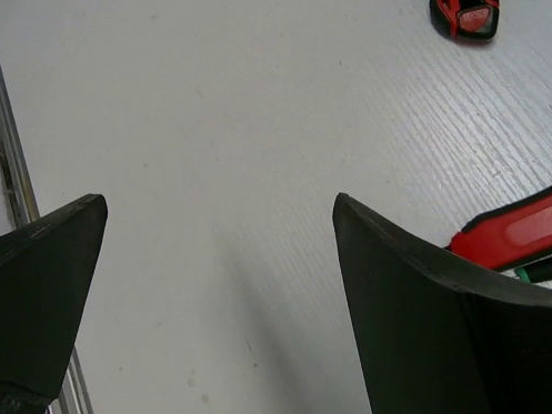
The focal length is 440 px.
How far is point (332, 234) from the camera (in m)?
0.294
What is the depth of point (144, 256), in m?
0.362
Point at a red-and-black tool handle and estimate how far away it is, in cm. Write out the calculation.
Pixel: (551, 221)
Opposite edges: (518, 202), (543, 255)
Size in the image = √((543 − 518)² + (255 − 202)²) = 59 px
True size ≈ 2.9 cm
Depth = focal length × true size / size in the image = 440 × 2.9 / 59 = 21.6 cm
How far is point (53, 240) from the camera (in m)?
0.109
